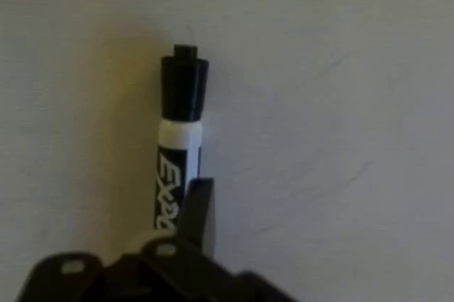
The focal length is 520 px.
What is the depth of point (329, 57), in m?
0.220
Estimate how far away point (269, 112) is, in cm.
22.2
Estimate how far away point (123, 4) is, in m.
0.205
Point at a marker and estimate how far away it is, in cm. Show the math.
Pixel: (184, 68)
Endpoints: (158, 136), (201, 138)
Size in the image = √((201 - 158)² + (138 - 136)²) = 43 px
True size ≈ 1.7 cm
Depth = focal length · true size / size in the image = 520 · 1.7 / 43 = 20.6 cm
